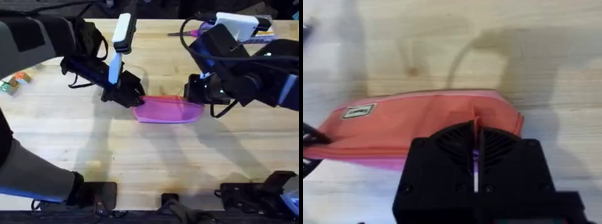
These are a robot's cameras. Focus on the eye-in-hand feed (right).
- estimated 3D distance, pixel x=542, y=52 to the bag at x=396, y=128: 0.178 metres.
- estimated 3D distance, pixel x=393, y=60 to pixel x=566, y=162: 0.246 metres.
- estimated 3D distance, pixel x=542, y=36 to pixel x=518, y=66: 0.043 metres.
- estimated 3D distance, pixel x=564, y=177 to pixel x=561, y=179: 0.005 metres.
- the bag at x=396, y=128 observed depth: 0.224 metres.
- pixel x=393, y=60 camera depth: 0.284 metres.
